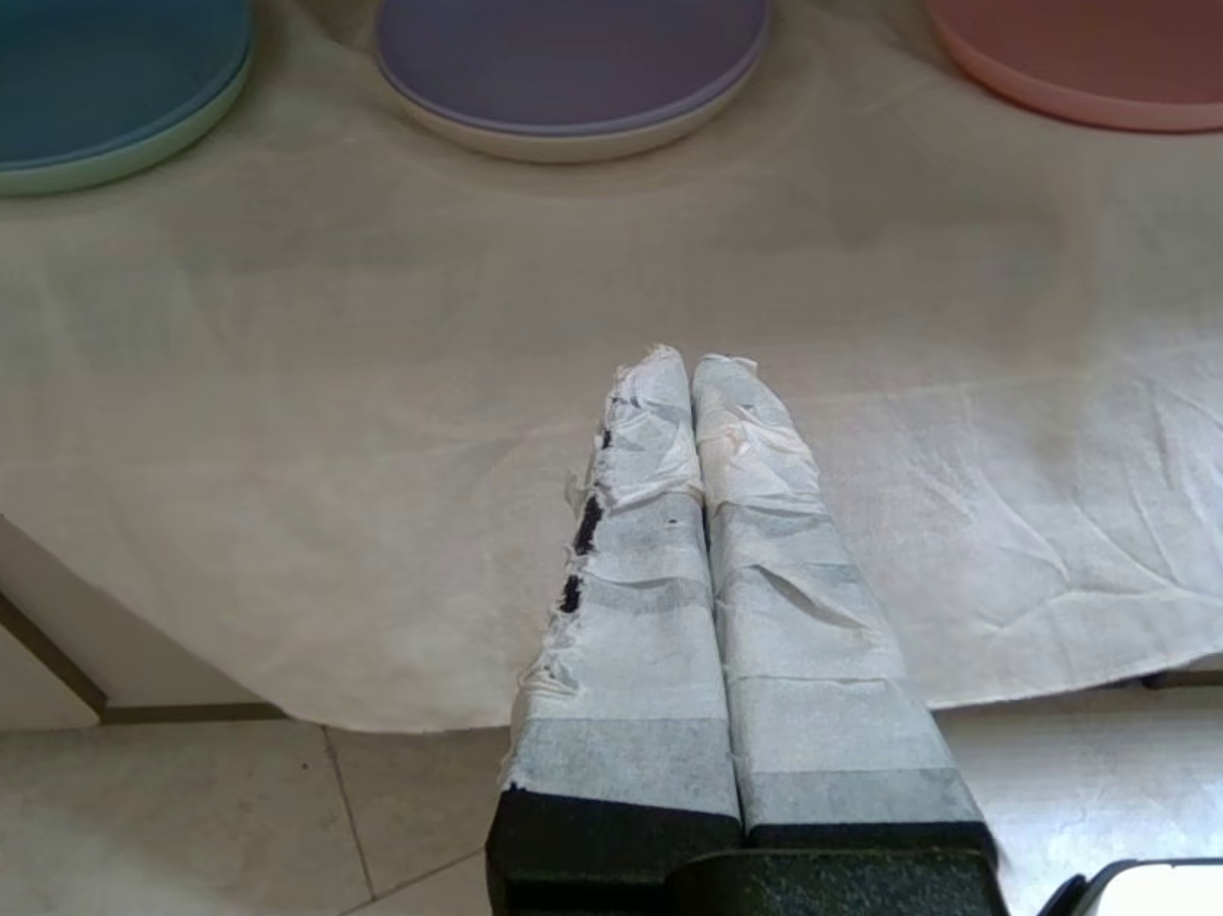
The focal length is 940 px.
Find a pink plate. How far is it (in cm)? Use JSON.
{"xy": [1148, 21], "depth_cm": 49.0}
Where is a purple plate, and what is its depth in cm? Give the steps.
Pixel: (573, 23)
Endpoints: (376, 23), (767, 23)
Span in the image = 767 - 376 = 391 px
Actual span: about 20.4 cm
Depth = focal length * actual span / span in the image = 940 * 20.4 / 391 = 49.0 cm
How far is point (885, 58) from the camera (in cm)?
47.9
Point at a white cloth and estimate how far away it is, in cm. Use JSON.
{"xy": [250, 357], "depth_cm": 42.5}
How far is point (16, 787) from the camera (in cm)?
77.5
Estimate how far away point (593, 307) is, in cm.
42.2
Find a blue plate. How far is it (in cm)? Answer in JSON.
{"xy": [50, 45], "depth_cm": 52.0}
